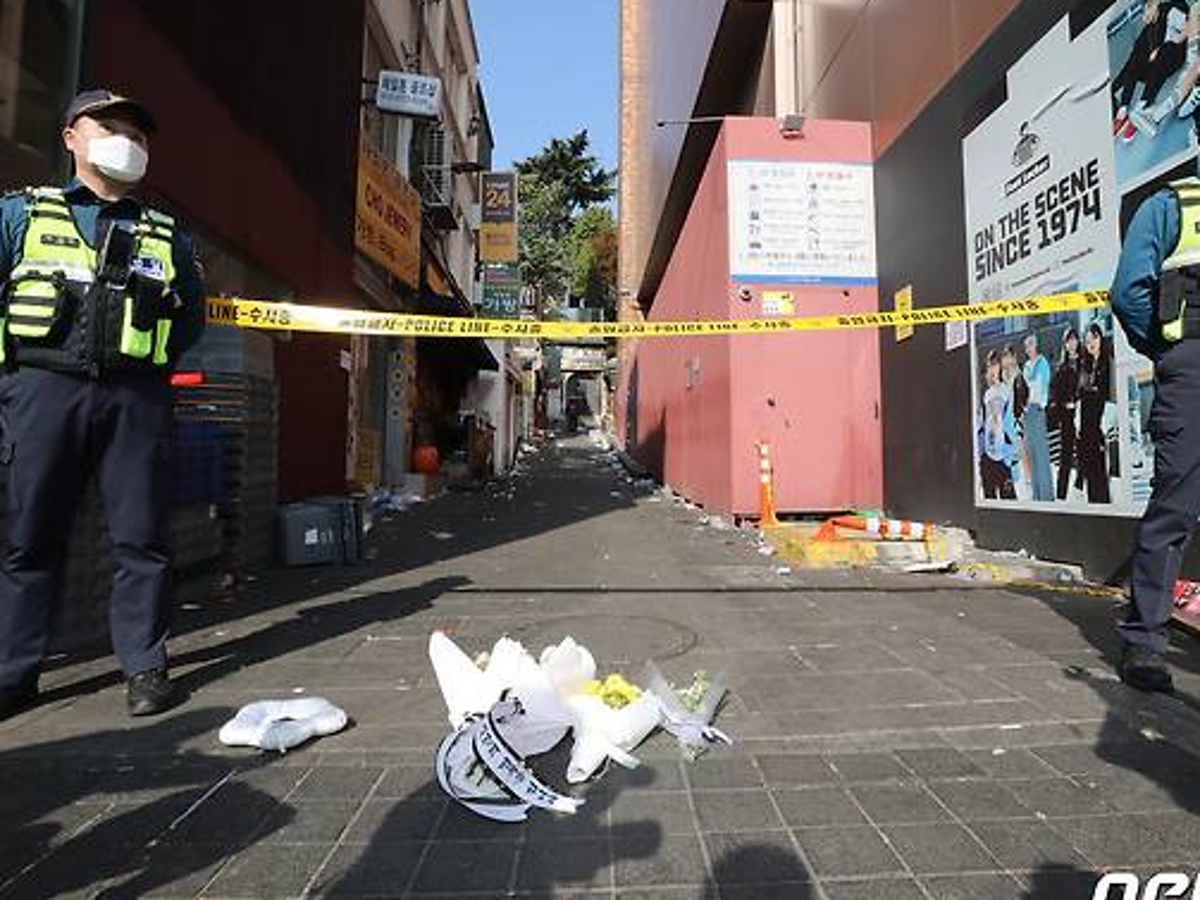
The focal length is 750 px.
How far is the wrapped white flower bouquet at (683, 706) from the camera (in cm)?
260.4
